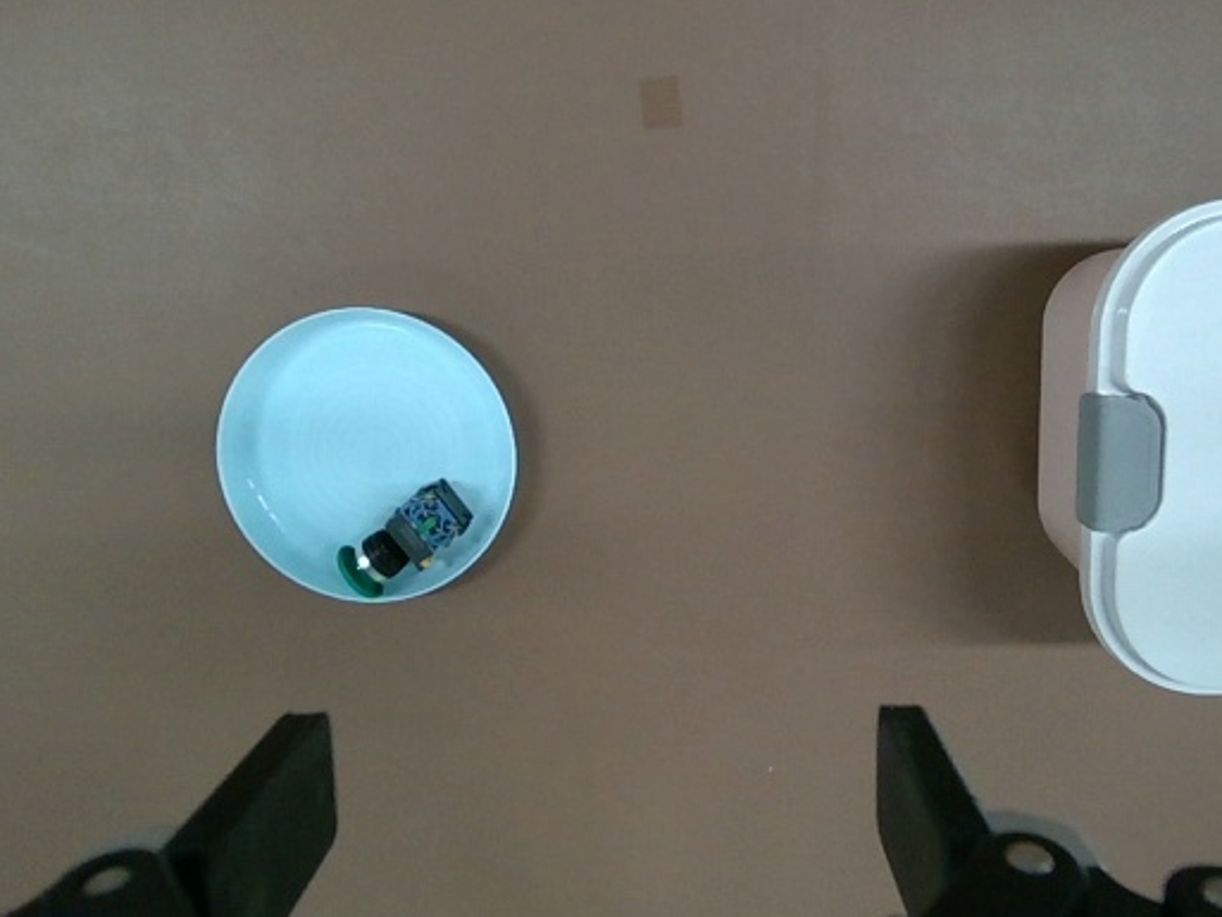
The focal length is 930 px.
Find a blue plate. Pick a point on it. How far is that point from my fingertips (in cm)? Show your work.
Where the fingertips would meet: at (611, 726), depth ≈ 16.4 cm
Blue plate: at (358, 408), depth ≈ 58.2 cm
Forward = object depth - fingertip depth = 58.2 - 16.4 = 41.8 cm
Right of the fingertips ≈ -18.6 cm
Down from the fingertips ≈ -4.2 cm
Total distance = sqrt(forward^2 + right^2 + down^2) = sqrt(41.8^2 + (-18.6)^2 + (-4.2)^2) = 45.9 cm
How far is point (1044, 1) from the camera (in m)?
0.55
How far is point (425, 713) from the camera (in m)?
0.61
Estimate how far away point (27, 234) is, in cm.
57.4
